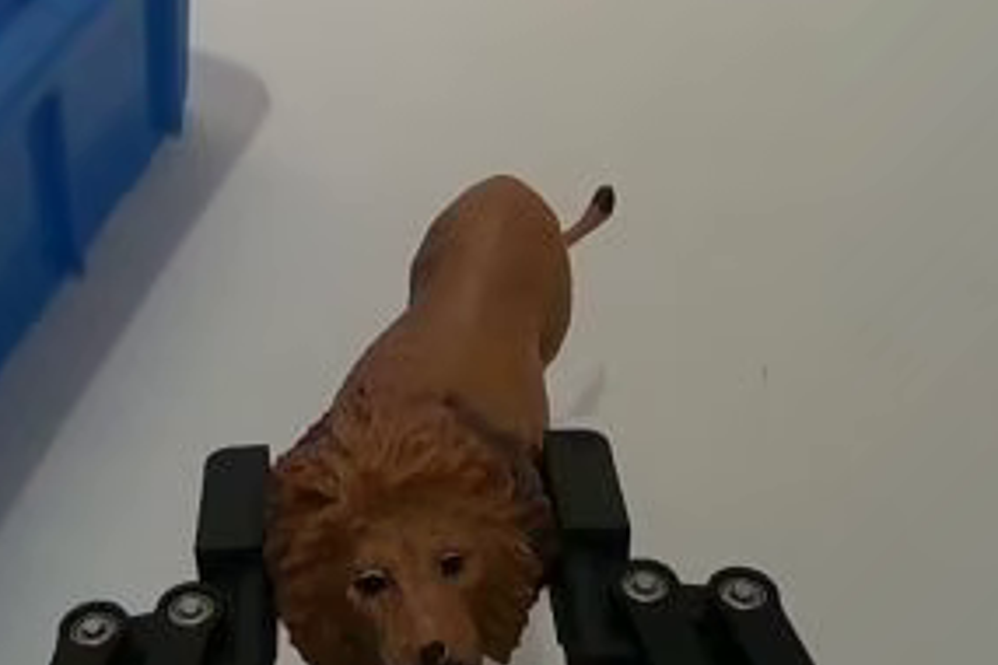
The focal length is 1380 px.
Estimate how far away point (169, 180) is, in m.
0.305
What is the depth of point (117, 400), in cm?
26.1
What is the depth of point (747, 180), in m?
0.320
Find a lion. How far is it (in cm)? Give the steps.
Position in the image: (453, 393)
Endpoints: (294, 446), (542, 489)
Size in pixels = sqrt((542 - 294)^2 + (489 - 446)^2) = 252 px
Real size ≈ 2.9 cm
Depth = focal length * real size / size in pixels = 1380 * 2.9 / 252 = 15.9 cm
